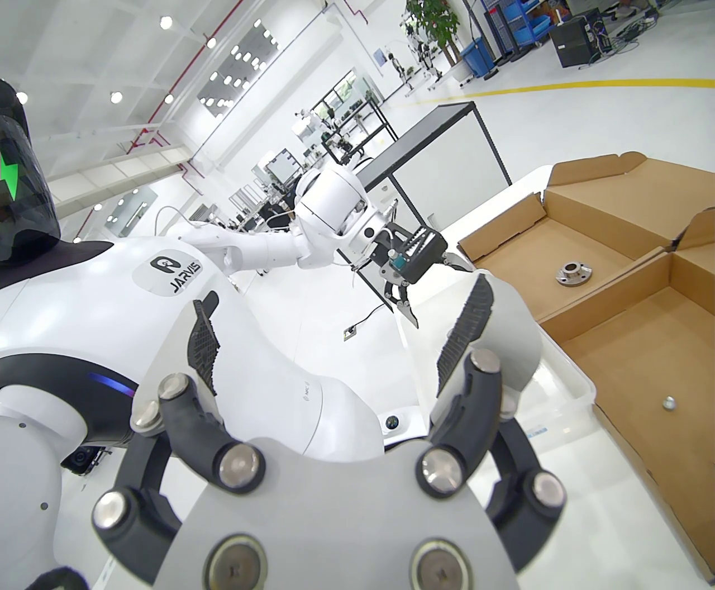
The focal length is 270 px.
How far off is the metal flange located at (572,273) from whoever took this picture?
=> 0.465 metres.
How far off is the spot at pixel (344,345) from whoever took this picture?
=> 2.280 metres.
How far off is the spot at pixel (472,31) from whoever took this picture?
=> 3.027 metres.
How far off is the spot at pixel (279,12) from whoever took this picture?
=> 4.464 metres.
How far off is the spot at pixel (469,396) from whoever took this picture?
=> 0.068 metres.
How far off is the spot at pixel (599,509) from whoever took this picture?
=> 0.268 metres.
